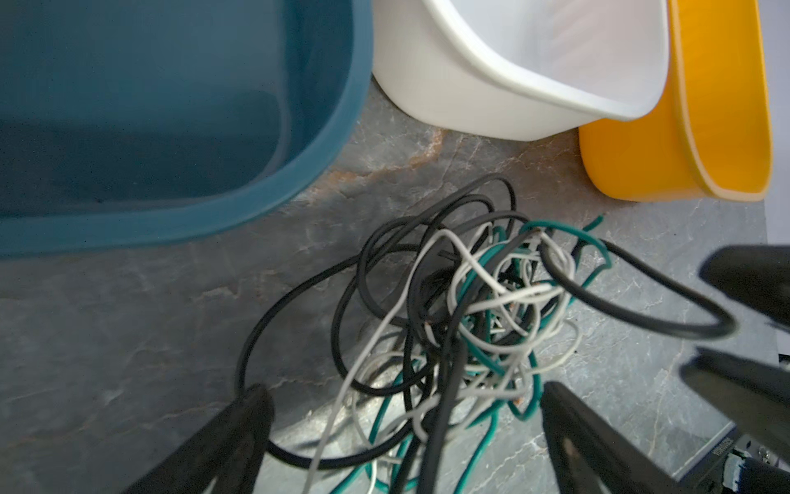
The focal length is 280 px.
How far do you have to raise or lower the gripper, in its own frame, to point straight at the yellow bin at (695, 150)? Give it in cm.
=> Up: 6.2cm
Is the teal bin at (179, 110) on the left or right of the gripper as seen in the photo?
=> Left
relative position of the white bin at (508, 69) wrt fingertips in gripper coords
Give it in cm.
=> Right: 3.8cm; up: 9.5cm; forward: 4.7cm
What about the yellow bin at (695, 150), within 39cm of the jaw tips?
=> Yep
